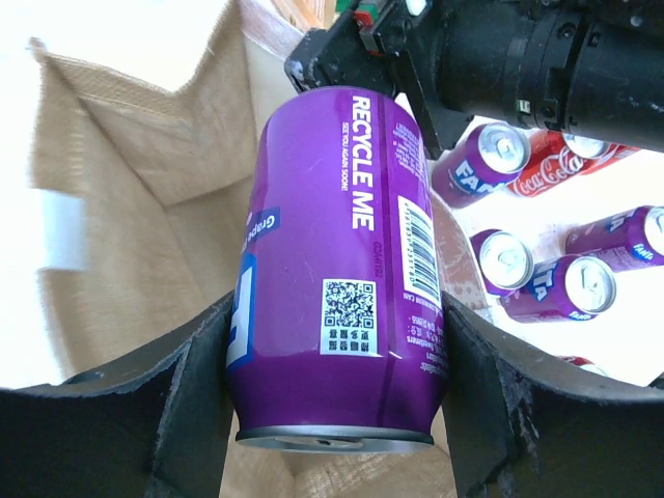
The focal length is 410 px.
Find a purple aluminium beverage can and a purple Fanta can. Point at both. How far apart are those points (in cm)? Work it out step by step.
Purple aluminium beverage can: pixel (571, 287), depth ~ 37.2 cm
Purple Fanta can: pixel (337, 362), depth ~ 9.1 cm
Offset across the image ~ 21.7 cm
Depth offset = 37.2 - 9.1 = 28.1 cm
Straight-line distance = sqrt(offset across the image**2 + depth offset**2) = sqrt(21.7**2 + 28.1**2) = 35.5 cm
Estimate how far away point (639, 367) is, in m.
0.49
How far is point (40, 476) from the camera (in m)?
0.05
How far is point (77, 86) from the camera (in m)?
0.21
